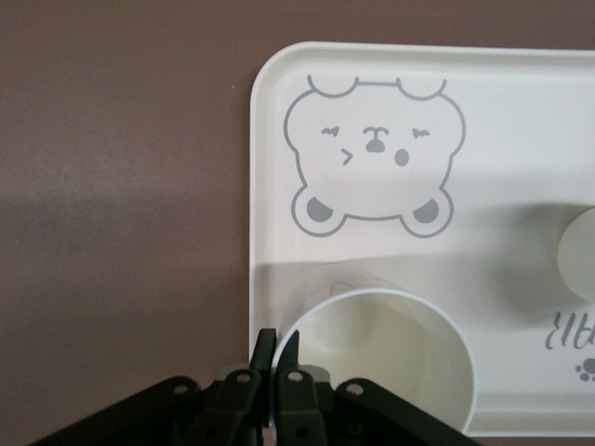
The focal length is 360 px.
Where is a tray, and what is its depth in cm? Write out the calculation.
Location: (478, 135)
Endpoints: (250, 239), (558, 239)
Size in the image = 558 - 250 = 308 px
Physical size ≈ 18.1 cm
Distance = focal length * physical size / size in the image = 360 * 18.1 / 308 = 21.2 cm
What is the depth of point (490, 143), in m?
0.205
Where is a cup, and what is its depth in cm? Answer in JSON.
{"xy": [364, 327], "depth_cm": 21.0}
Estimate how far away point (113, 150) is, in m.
0.203
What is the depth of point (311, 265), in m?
0.207
